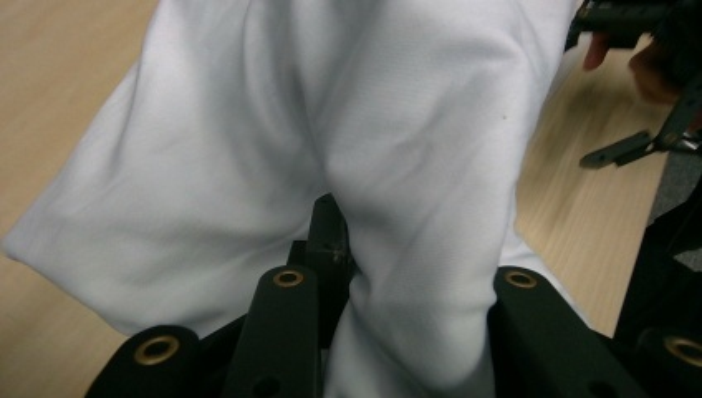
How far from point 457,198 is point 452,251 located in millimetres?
10

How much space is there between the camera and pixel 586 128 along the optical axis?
0.307m

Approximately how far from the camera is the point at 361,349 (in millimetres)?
74

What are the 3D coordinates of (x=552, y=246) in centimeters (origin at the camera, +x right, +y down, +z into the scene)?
(14.9, 3.5, 26.6)

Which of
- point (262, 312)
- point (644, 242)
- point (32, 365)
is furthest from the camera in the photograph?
point (644, 242)

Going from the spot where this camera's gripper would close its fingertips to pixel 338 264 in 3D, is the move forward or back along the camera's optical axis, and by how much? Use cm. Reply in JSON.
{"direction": "back", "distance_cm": 3.5}

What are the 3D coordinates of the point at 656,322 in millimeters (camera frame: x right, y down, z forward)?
(277, 112, 324)

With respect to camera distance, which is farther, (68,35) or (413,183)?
(68,35)

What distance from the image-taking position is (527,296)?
0.069 metres

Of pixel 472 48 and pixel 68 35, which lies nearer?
pixel 472 48

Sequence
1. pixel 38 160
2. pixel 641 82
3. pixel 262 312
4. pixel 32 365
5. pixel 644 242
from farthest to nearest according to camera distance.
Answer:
pixel 644 242
pixel 641 82
pixel 38 160
pixel 32 365
pixel 262 312

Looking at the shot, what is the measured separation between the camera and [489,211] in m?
0.067

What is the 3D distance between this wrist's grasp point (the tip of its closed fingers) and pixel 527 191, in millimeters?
210

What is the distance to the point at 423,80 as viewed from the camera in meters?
0.078

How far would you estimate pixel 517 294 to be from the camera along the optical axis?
70 millimetres

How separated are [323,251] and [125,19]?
31.8 cm

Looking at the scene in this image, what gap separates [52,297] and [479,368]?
0.256 m

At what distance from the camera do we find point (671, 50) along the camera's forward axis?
0.759 feet

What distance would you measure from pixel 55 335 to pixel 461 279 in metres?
0.250

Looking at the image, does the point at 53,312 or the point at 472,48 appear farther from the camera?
the point at 53,312

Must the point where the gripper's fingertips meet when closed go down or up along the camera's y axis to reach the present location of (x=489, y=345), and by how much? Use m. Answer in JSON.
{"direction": "down", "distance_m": 0.020}

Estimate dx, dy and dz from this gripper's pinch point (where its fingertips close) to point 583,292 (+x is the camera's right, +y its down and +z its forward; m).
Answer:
(0.158, 0.060, 0.143)

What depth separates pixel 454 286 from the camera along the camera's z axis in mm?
65

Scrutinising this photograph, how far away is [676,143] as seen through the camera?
0.217 metres

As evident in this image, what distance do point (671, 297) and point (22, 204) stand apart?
528mm

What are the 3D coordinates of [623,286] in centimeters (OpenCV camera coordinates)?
(20.0, 6.4, 26.2)
